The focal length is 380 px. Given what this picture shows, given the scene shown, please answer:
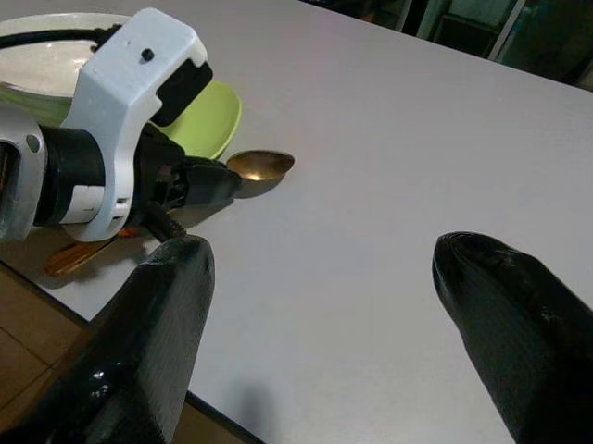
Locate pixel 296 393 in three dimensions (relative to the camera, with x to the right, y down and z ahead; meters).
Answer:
(0.000, 0.093, 0.198)

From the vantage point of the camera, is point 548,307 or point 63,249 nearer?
point 548,307

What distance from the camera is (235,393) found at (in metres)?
0.20

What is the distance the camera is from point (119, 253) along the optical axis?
0.787ft

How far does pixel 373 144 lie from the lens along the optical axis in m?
0.37

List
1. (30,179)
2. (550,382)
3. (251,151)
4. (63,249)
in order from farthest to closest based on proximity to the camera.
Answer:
(251,151), (63,249), (30,179), (550,382)

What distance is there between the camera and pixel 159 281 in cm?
7.3

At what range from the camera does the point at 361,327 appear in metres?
0.23

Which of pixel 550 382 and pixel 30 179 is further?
pixel 30 179

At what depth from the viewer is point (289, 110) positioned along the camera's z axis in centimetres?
39.1

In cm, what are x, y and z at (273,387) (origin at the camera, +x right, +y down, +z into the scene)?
(-1.2, 9.0, 19.9)

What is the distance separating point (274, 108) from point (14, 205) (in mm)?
283

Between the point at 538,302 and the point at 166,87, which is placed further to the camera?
the point at 166,87

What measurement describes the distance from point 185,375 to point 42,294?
182 millimetres

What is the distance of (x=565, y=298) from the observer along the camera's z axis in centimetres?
6.6

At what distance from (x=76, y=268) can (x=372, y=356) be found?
0.18 metres

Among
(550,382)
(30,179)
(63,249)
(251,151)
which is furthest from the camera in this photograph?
(251,151)

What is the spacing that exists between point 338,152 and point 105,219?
225 mm

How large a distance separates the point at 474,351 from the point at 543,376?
2.2 centimetres

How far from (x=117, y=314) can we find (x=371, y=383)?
6.86 inches

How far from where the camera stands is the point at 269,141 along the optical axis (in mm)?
348

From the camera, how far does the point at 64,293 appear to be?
21.7 cm

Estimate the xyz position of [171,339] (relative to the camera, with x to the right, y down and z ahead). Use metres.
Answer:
(-0.024, 0.023, 0.071)
